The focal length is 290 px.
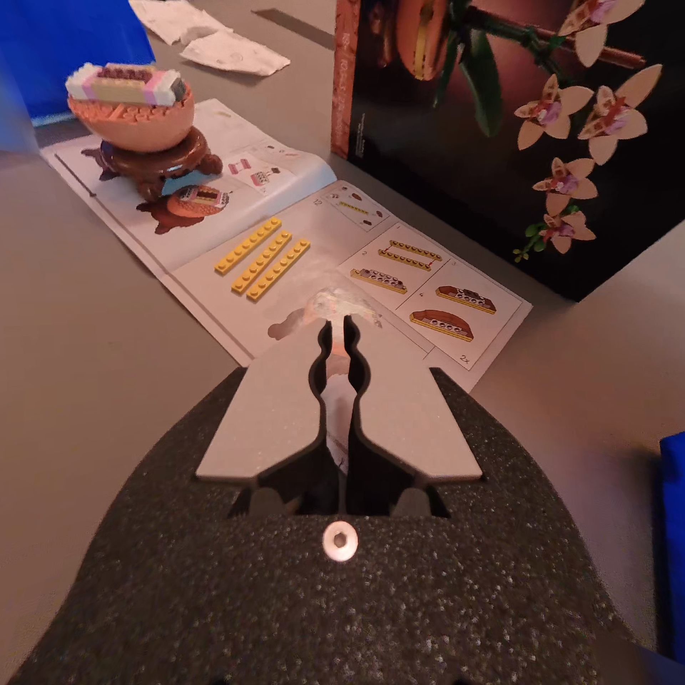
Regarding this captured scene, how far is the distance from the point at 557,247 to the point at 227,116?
1.114 feet

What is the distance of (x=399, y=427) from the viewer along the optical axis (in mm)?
74

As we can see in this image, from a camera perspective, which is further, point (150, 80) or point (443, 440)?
point (150, 80)

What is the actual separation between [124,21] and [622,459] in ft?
1.620

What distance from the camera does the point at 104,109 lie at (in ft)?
0.633

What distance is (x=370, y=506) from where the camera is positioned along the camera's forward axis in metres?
0.138

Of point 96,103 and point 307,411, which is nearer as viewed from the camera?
point 307,411

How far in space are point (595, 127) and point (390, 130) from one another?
0.137m

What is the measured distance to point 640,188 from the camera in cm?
15.2

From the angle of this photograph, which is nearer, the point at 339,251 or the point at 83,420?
the point at 83,420

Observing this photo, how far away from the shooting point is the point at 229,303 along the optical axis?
0.189 meters

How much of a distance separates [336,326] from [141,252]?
149 millimetres

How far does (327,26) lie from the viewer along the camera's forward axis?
0.472m

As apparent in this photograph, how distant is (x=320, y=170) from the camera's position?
0.846 feet

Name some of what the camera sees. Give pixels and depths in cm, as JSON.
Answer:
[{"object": "dark Lego box", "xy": [519, 130], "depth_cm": 17.3}, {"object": "part-built model", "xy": [137, 122], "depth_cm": 18.9}, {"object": "open instruction booklet", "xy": [229, 311], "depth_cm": 18.6}]

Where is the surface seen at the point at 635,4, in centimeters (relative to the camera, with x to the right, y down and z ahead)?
(12.3, -14.2, 12.1)

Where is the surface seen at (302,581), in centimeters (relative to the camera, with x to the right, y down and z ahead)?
(-0.6, 3.7, 4.5)

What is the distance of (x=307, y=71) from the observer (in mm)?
379
